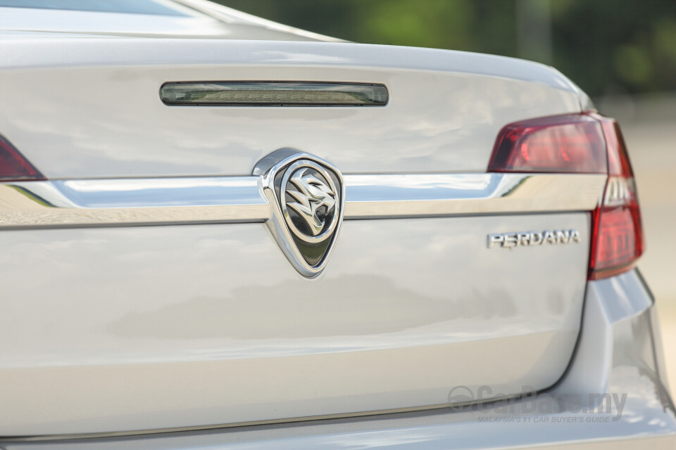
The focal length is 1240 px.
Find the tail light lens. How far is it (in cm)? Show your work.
Pixel: (582, 158)
Edge pixels: (534, 119), (641, 252)
Size in pixels = √((641 − 534)² + (252 − 119)²) = 171 px
True size ≈ 27.0 cm
Depth = focal length × true size ÷ size in pixels = 1240 × 27.0 ÷ 171 = 195.8 cm
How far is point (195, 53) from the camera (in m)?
1.713
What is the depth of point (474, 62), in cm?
188.5
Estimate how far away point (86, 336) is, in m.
1.646
